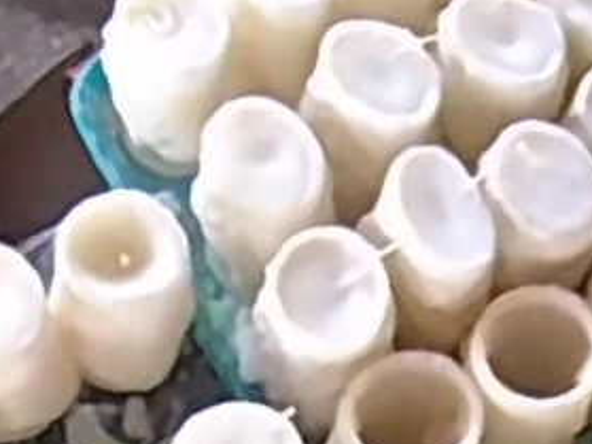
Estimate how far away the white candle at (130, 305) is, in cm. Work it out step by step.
Edges: (122, 189), (122, 394)
Physical size ≈ 9.8 cm
Size in pixels = 394 − 189 = 205 px
Focal length ≈ 1480 px
Depth = focal length × physical size / size in pixels = 1480 × 9.8 / 205 = 70.8 cm
